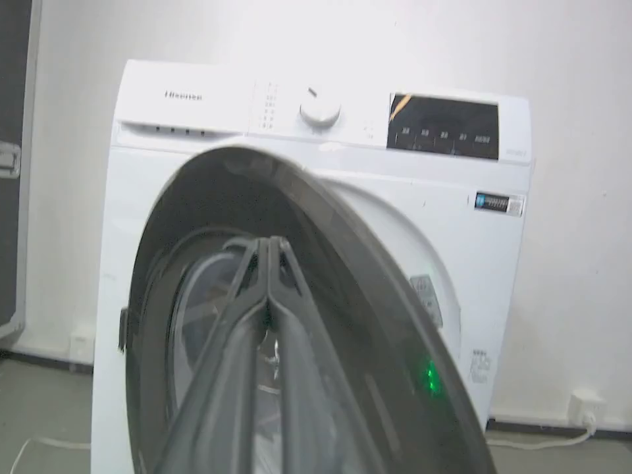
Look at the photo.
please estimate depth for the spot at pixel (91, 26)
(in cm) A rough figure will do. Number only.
92
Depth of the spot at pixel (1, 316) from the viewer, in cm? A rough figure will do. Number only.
91
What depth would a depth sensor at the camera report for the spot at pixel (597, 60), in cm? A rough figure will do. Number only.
98
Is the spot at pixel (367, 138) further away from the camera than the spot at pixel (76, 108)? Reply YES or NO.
NO.
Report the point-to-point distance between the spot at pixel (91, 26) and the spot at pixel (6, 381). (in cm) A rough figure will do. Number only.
120
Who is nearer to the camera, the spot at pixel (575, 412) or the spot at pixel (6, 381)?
spot at pixel (6, 381)
